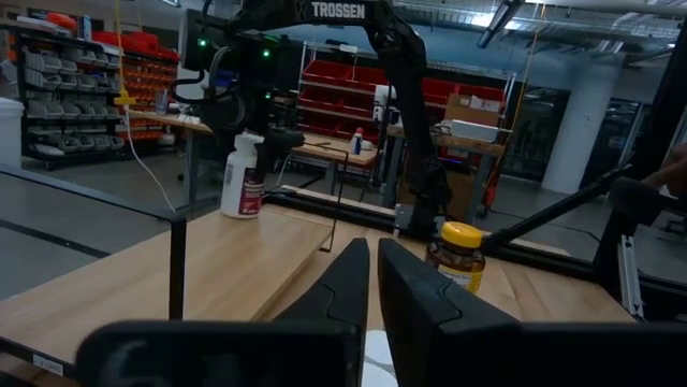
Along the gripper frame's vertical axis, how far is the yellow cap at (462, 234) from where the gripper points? Down by 0.127 m
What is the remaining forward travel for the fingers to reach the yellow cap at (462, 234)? Around 0.275 m
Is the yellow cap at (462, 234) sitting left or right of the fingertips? Right
